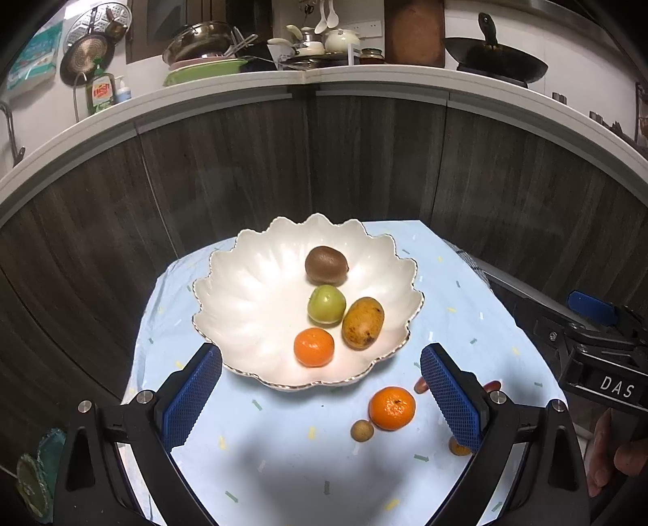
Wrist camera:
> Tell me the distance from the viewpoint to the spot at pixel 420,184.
49.0 cm
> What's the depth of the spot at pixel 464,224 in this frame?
46.2 cm
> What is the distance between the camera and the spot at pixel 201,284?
29.4 cm
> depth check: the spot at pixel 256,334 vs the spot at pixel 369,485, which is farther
The spot at pixel 256,334
